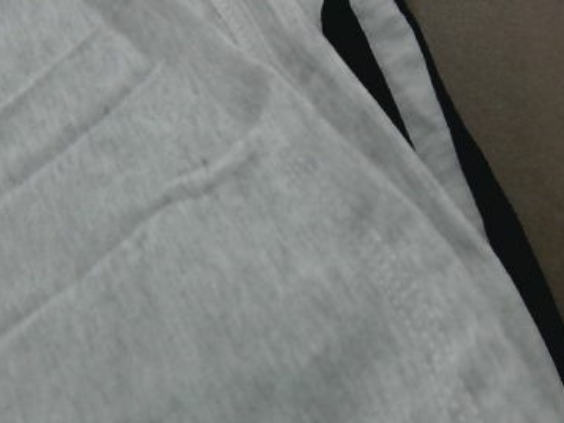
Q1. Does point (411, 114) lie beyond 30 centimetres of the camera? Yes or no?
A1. no

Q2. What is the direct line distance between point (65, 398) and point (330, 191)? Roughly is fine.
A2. 9 centimetres

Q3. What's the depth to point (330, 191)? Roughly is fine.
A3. 19 centimetres

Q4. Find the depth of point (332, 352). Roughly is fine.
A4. 18 centimetres

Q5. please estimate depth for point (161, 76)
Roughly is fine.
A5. 22 centimetres

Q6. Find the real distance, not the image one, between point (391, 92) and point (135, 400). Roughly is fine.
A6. 10 centimetres

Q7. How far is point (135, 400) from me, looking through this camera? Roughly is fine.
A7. 20 centimetres

